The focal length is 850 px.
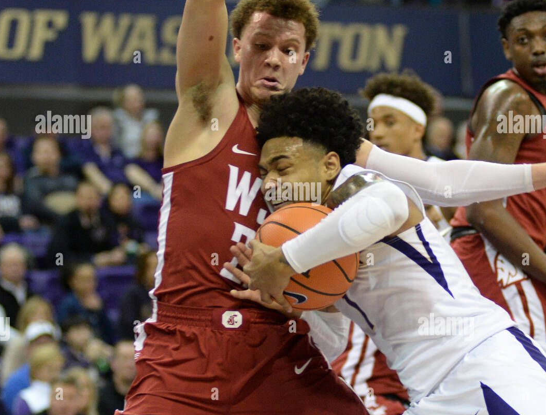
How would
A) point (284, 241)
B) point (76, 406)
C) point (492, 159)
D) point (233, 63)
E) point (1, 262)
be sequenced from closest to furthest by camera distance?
1. point (284, 241)
2. point (492, 159)
3. point (76, 406)
4. point (1, 262)
5. point (233, 63)

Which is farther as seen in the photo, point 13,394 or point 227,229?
point 13,394

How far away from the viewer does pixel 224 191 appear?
3626 millimetres

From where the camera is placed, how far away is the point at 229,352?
351cm

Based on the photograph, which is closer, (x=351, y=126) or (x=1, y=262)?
(x=351, y=126)

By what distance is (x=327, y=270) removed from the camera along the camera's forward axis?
3.34m

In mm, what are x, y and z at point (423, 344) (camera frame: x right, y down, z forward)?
(605, 552, 3395)

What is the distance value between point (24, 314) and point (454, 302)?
17.6 ft

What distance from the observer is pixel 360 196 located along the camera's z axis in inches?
127

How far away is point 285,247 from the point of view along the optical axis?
3223 mm

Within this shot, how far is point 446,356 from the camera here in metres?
3.35

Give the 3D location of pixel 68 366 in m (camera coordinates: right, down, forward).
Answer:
(-1.79, 1.39, 7.44)

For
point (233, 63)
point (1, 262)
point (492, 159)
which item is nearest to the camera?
point (492, 159)

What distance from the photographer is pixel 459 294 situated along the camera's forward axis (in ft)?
11.3

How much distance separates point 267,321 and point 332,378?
0.43 m

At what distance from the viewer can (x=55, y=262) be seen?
9107 mm

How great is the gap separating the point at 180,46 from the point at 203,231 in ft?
2.61

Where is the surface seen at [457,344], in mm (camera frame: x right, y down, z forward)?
(731, 544, 3337)

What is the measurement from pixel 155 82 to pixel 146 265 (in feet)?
16.5

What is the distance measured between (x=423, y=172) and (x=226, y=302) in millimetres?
1078

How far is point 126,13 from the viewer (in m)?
12.6

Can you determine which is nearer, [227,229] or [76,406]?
[227,229]

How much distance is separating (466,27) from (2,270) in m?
8.38
